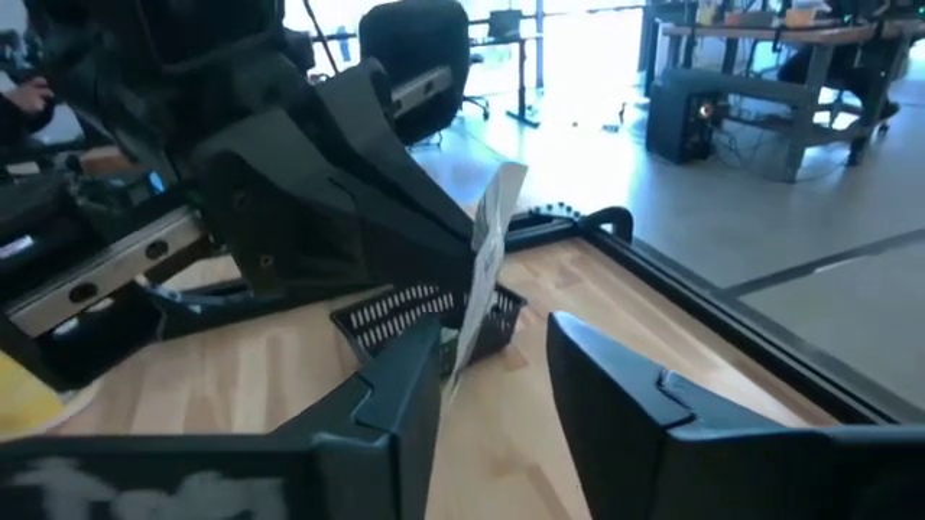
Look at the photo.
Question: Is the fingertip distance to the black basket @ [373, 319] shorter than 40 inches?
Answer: Yes.

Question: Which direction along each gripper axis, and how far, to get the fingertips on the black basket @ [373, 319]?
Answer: 3.9 inches to the left, 6.7 inches down, 12.7 inches forward.

